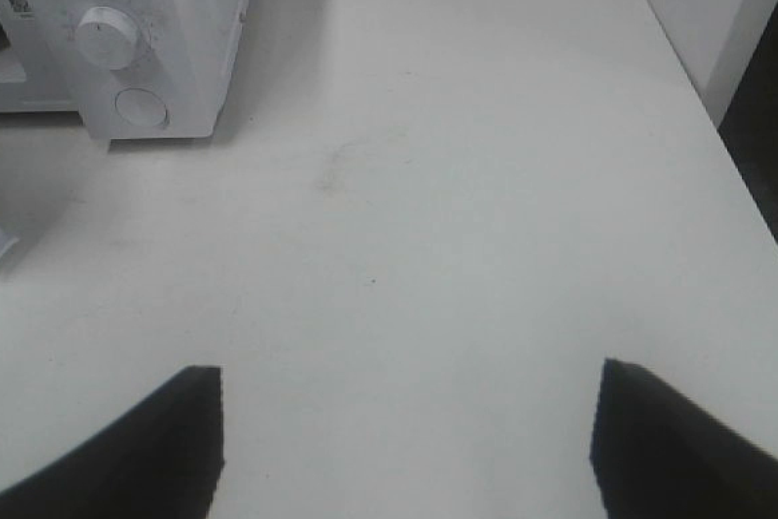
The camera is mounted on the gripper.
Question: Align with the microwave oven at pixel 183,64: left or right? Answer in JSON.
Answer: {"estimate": "left"}

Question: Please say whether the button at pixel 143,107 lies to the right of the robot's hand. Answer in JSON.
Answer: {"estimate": false}

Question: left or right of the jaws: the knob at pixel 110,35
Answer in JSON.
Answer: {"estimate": "left"}

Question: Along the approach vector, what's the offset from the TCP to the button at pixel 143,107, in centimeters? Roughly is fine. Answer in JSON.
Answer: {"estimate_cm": 39}

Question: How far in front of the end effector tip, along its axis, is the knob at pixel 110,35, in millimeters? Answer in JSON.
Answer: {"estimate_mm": 347}

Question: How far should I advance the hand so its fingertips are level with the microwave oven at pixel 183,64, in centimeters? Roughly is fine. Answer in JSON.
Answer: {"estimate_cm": 38}

